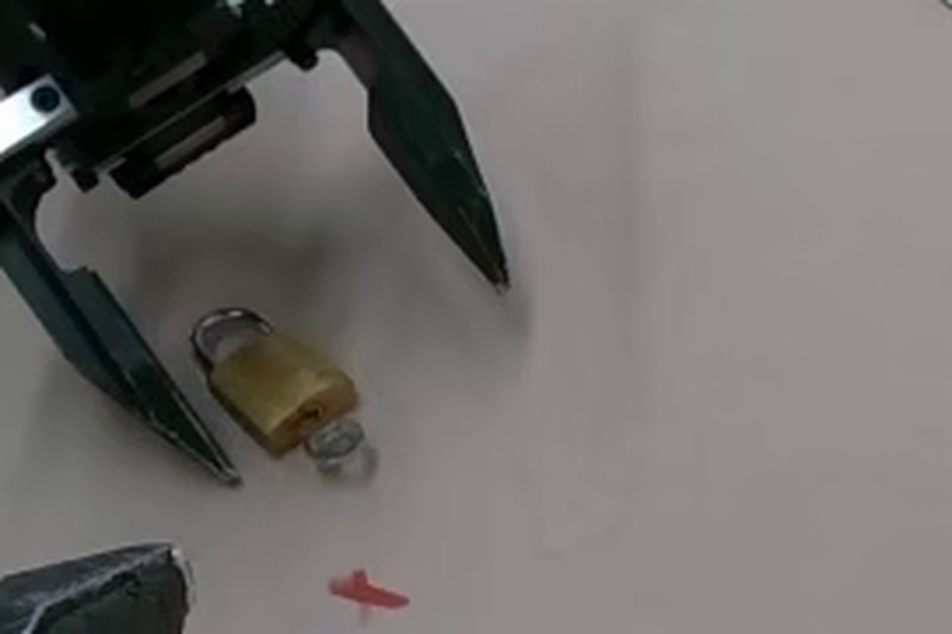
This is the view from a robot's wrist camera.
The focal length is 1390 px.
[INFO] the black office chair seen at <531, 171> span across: Not in the image
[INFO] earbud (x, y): Not in the image
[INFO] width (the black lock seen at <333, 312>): No black lock in view
